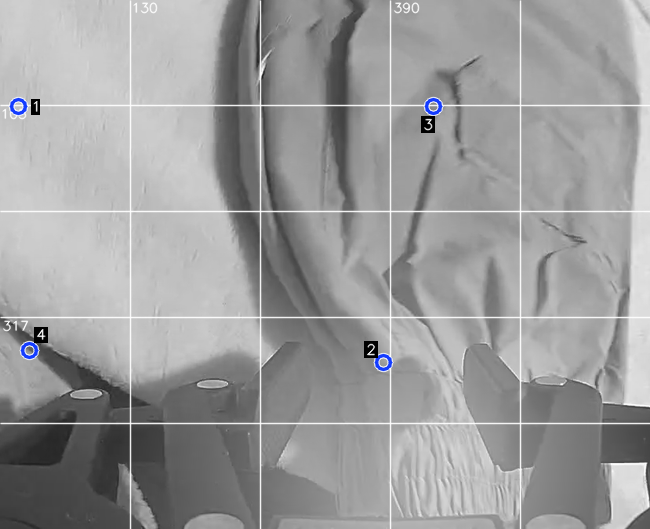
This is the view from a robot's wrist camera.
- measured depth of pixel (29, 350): 5.6 inches
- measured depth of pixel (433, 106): 8.8 inches
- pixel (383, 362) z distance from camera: 6.8 inches
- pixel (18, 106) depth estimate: 6.0 inches
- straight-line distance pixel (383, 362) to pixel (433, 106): 4.2 inches
